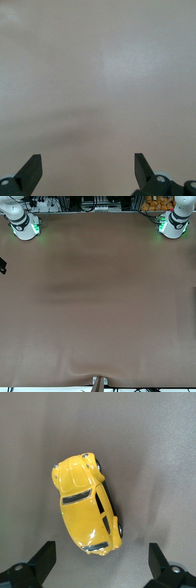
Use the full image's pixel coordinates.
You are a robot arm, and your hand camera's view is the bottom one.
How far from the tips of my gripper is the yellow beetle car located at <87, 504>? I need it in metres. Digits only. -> 0.060
